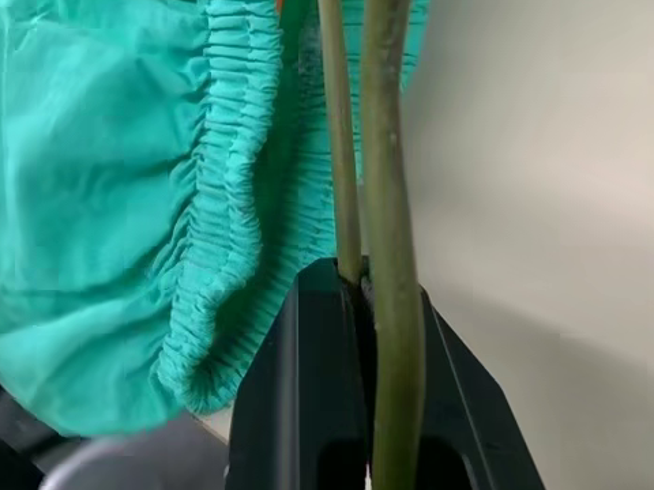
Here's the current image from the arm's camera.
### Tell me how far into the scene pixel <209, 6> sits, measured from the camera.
The estimated depth of pixel <209, 6> from the camera is 104 mm.

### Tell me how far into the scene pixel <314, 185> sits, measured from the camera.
The estimated depth of pixel <314, 185> from the camera is 124 mm.

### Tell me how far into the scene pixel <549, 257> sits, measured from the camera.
The estimated depth of pixel <549, 257> from the camera is 133 mm.

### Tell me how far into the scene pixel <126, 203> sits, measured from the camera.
The estimated depth of pixel <126, 203> from the camera is 109 mm.

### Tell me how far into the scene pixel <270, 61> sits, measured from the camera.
The estimated depth of pixel <270, 61> from the camera is 102 mm.

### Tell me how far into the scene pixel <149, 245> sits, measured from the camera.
The estimated depth of pixel <149, 245> from the camera is 109 mm.

